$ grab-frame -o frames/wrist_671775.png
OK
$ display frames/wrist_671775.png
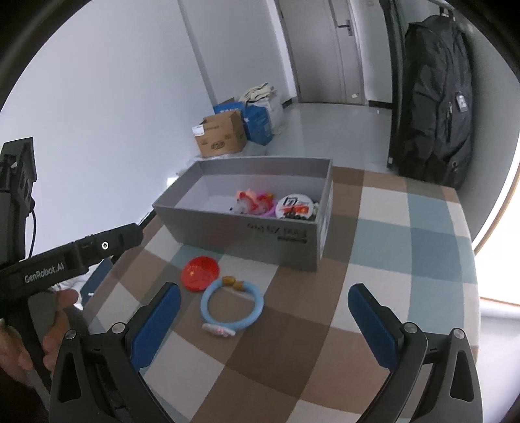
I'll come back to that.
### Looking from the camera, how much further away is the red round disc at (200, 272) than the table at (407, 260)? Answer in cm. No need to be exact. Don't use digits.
four centimetres

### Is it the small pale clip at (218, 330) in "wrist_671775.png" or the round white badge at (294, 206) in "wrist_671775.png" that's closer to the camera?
the small pale clip

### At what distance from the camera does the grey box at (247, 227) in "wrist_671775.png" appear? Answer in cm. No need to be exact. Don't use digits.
sixteen centimetres

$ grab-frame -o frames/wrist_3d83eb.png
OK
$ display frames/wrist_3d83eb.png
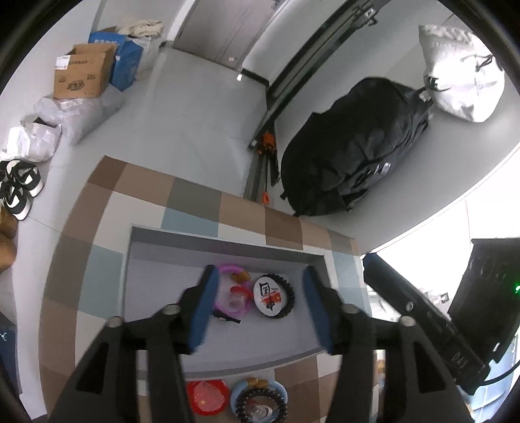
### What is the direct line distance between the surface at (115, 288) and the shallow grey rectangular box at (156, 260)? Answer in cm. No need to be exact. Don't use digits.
five centimetres

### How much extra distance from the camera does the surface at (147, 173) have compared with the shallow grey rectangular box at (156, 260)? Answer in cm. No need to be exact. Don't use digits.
four centimetres

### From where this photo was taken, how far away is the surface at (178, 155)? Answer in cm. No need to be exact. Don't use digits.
seventy-nine centimetres

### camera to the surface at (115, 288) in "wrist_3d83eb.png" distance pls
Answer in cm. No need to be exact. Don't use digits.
thirteen centimetres

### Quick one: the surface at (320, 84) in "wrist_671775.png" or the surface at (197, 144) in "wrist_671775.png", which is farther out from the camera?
the surface at (320, 84) in "wrist_671775.png"

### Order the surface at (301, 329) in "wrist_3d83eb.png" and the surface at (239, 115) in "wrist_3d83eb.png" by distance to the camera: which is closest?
the surface at (301, 329) in "wrist_3d83eb.png"

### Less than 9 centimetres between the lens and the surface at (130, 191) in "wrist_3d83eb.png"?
no

